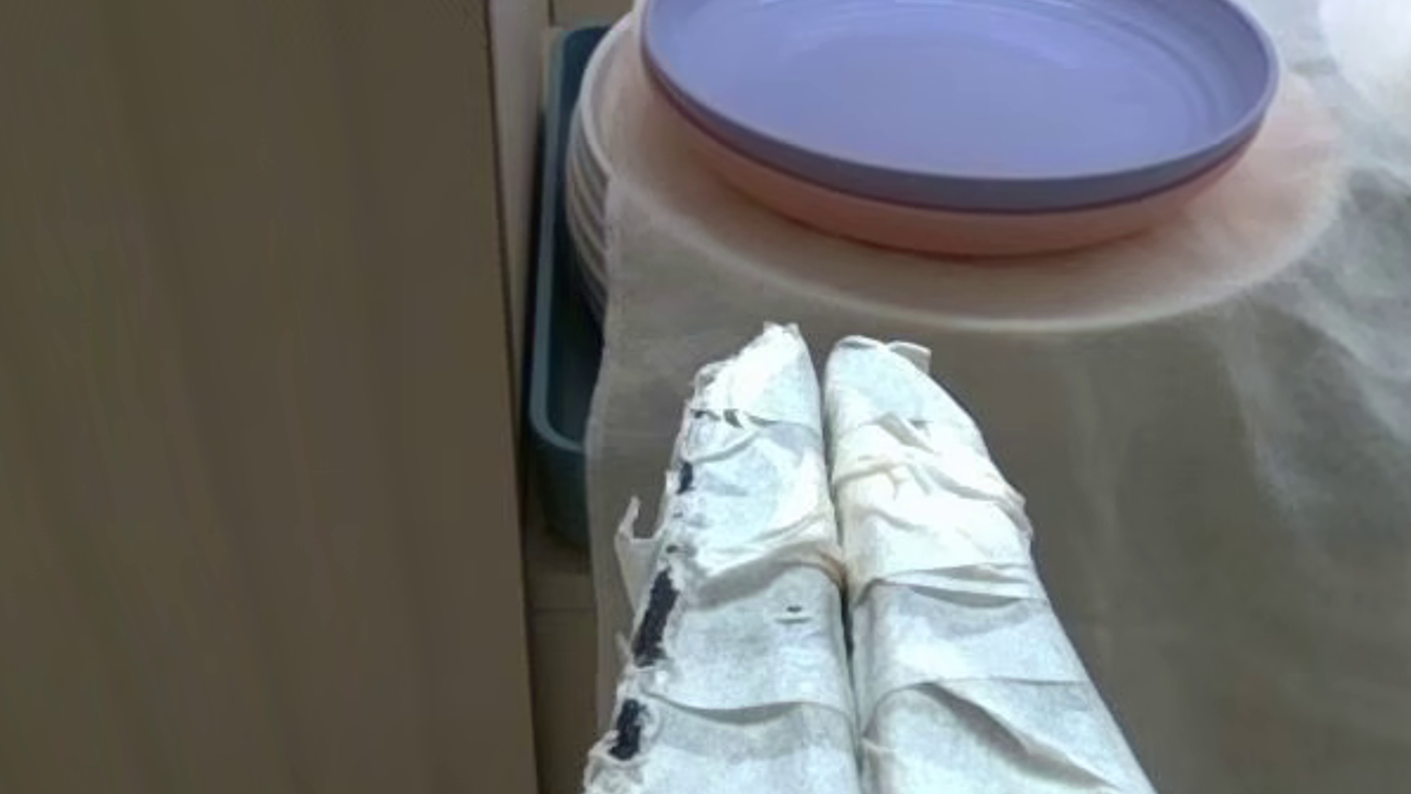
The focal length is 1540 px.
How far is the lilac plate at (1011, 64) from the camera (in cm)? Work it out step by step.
Physical size ≈ 19.2 cm
Opposite edges: (644, 45), (1277, 78)
Size in the image = √((1277 - 644)² + (78 - 45)²) = 634 px
Distance = focal length · physical size / size in the image = 1540 · 19.2 / 634 = 46.6 cm
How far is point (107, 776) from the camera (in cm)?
45.6
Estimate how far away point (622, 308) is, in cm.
42.8
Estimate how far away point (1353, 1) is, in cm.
55.6
